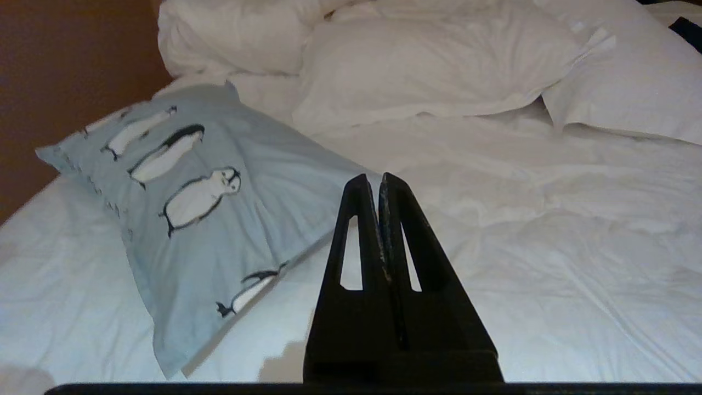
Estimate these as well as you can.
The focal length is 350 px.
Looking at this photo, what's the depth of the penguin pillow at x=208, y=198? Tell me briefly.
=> About 43.2 cm from the camera.
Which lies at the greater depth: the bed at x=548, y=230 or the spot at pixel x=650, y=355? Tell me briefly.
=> The bed at x=548, y=230 lies farther out.
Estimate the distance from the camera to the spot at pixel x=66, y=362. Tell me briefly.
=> The camera is 43.1 cm from the spot at pixel x=66, y=362.
